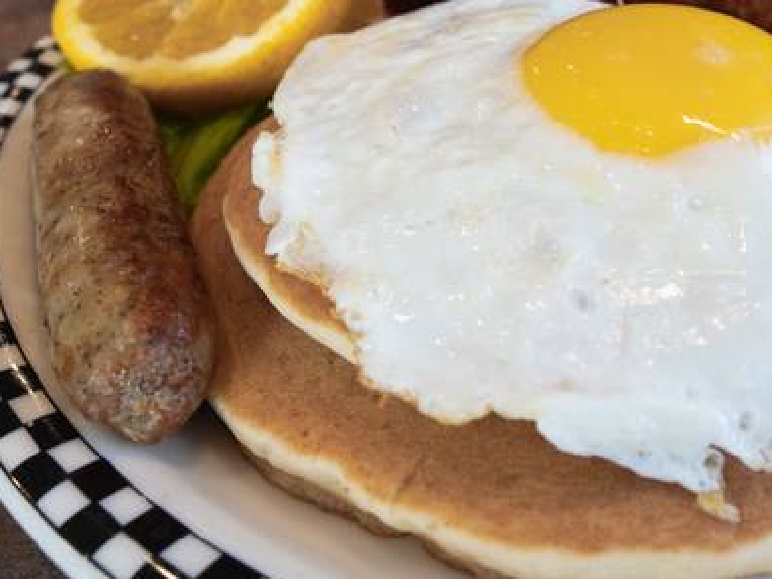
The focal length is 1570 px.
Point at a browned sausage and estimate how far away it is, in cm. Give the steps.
Location: (115, 261)
Endpoints: (79, 76), (151, 439)
Apparent span = √((151 − 79)² + (439 − 76)²) = 370 px
Physical span ≈ 6.0 cm
Distance from the camera = focal length × physical span / apparent span = 1570 × 6.0 / 370 = 25.5 cm
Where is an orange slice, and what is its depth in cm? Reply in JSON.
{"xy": [226, 6], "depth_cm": 33.8}
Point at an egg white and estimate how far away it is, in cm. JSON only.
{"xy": [591, 248], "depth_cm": 24.4}
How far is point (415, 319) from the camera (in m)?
0.242
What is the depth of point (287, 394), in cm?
25.1
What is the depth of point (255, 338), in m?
0.261
